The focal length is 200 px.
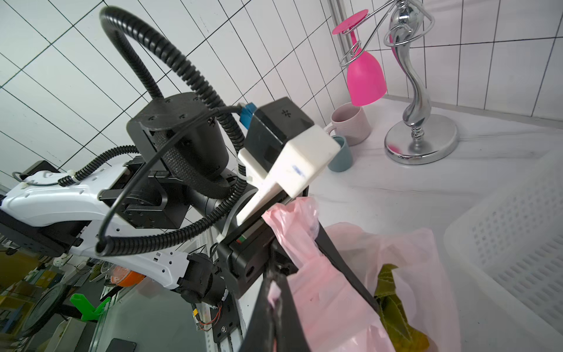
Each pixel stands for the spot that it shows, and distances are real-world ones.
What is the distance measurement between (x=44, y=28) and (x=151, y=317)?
0.722 meters

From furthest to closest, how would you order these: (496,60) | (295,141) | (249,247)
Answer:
(496,60), (249,247), (295,141)

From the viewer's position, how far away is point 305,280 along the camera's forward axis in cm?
12.0

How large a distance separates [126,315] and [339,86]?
108.2cm

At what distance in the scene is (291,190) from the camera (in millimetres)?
109

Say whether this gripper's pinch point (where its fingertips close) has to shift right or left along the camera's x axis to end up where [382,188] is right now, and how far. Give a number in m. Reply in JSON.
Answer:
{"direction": "right", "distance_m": 0.259}

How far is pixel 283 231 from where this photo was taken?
0.139 m

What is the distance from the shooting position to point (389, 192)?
0.452 metres

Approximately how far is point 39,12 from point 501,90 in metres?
0.957

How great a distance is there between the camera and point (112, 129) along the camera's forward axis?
1.686ft

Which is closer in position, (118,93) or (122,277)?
(118,93)

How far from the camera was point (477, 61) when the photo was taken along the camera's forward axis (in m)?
0.425

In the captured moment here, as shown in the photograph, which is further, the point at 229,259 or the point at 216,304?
the point at 216,304

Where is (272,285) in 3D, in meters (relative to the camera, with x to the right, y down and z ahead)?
(0.000, 0.044, 0.086)

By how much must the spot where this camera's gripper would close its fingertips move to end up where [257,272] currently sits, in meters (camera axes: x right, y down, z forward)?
(-0.013, 0.019, 0.059)

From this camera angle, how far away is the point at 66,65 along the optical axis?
1.418 ft

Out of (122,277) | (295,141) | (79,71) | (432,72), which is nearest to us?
(295,141)

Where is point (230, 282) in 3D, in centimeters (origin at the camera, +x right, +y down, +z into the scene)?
(-3.4, 7.8, 15.5)

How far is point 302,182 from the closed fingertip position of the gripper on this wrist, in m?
0.050

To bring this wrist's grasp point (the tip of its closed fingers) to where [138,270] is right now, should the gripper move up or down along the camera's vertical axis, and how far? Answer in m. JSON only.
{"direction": "down", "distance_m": 0.126}

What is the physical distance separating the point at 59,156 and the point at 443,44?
0.962 m

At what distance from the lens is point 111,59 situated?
460 mm

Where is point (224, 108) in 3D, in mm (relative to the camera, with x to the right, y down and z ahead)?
(-29, -38, 120)

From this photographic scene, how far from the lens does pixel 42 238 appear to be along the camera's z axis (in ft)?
0.969

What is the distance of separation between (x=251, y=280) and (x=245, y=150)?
9.7 cm

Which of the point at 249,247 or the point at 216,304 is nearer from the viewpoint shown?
the point at 249,247

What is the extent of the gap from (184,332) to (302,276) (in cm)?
56.1
